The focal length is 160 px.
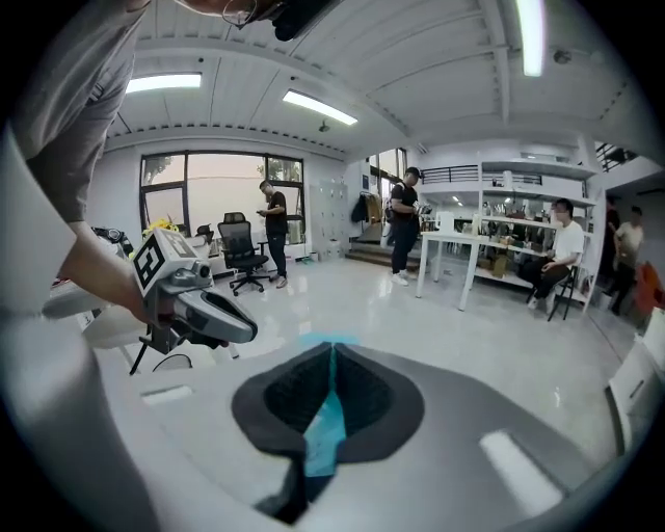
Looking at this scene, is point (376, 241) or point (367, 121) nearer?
point (367, 121)

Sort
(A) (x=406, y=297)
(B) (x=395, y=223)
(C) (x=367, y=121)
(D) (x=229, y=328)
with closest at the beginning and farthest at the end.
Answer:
(D) (x=229, y=328), (A) (x=406, y=297), (B) (x=395, y=223), (C) (x=367, y=121)

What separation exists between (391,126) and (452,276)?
284.0 centimetres

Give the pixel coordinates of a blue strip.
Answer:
(327, 421)

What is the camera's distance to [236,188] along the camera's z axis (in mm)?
2830

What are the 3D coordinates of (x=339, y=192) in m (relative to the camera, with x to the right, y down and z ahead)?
(0.113, -1.766, 3.627)

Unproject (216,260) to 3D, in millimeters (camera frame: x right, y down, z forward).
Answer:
(-2231, -88, 2559)

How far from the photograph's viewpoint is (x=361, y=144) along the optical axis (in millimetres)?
3455

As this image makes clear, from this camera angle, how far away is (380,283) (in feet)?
7.27

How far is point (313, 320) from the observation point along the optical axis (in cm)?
138.8

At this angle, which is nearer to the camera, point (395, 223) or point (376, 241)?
point (395, 223)

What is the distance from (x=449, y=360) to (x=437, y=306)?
785 millimetres

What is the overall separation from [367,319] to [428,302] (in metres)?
0.78

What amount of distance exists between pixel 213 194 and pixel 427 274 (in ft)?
14.26

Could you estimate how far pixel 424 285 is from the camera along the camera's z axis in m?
2.05

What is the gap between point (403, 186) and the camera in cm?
186.4

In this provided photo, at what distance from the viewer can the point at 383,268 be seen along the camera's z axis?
9.648 feet

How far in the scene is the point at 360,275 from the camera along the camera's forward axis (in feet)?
8.46
